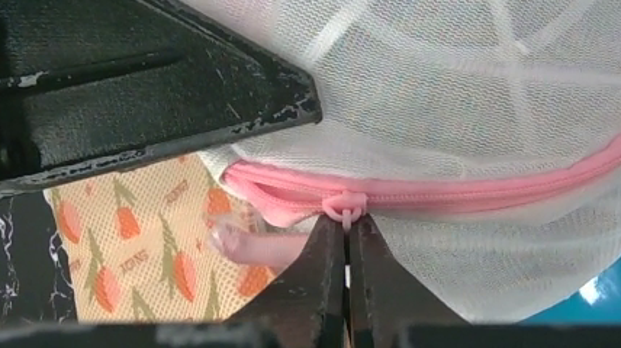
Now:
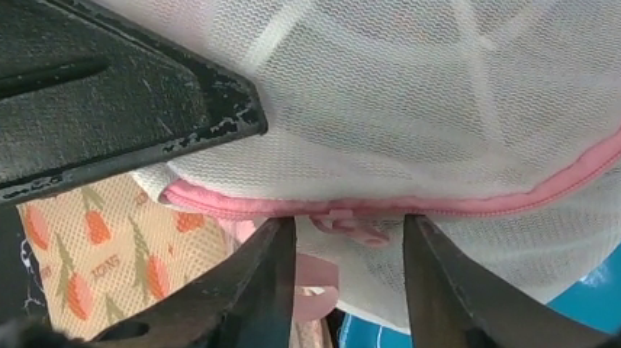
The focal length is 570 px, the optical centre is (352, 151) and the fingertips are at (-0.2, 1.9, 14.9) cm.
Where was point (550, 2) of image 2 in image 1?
[578, 14]
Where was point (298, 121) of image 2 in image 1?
[349, 111]
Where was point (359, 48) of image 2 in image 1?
[406, 48]
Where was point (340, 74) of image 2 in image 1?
[388, 71]
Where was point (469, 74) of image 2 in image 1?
[505, 75]
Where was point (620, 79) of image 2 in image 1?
out of view
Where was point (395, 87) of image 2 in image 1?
[438, 84]
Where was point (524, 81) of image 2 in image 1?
[555, 83]
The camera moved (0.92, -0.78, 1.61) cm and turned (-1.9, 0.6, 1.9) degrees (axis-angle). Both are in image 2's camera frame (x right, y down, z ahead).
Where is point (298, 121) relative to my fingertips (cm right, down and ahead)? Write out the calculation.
Same point in image 1: (349, 111)
Lens distortion: small
Without the rotation = (349, 111) rotated by (1.9, -0.6, -1.9) degrees = (341, 92)
Parallax in x = 341 - 298 = 43 px
Pixels from centre = 341 - 352 = -11 px
Depth = (focal length × move right - pixels from centre × move ahead) / parallax = (570 × 0.92 - (-11) × 1.61) / 43 = (524.4 - (-17.71)) / 43 = 542.11 / 43 = 12.6 cm
Right of the camera = (x - centre x) × depth / focal length = (298 - 352) × 12.6 / 570 = -1.2 cm
Down from the camera = (y - centre y) × depth / focal length = (121 - 151) × 12.6 / 570 = -0.7 cm
From the fingertips = (right, down, depth) - fingertips = (-1.2, -0.7, 12.6) - (-0.2, 1.9, 14.9) = (-1.0, -2.6, -2.3) cm
Between the fingers? no
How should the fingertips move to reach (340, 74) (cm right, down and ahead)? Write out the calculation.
Same point in image 1: (388, 71)
Lens distortion: small
Without the rotation = (388, 71) rotated by (1.9, -0.6, -1.9) degrees = (379, 51)
Parallax in x = 379 - 340 = 39 px
Pixels from centre = 379 - 352 = 27 px
Depth = (focal length × move right - pixels from centre × move ahead) / parallax = (570 × 0.92 - 27 × 1.61) / 39 = (524.4 - 43.47) / 39 = 480.93 / 39 = 12.3 cm
Right of the camera = (x - centre x) × depth / focal length = (340 - 352) × 12.3 / 570 = -0.3 cm
Down from the camera = (y - centre y) × depth / focal length = (74 - 151) × 12.3 / 570 = -1.7 cm
From the fingertips = (right, down, depth) - fingertips = (-0.3, -1.7, 12.3) - (-0.2, 1.9, 14.9) = (-0.1, -3.6, -2.6) cm
Between the fingers? no
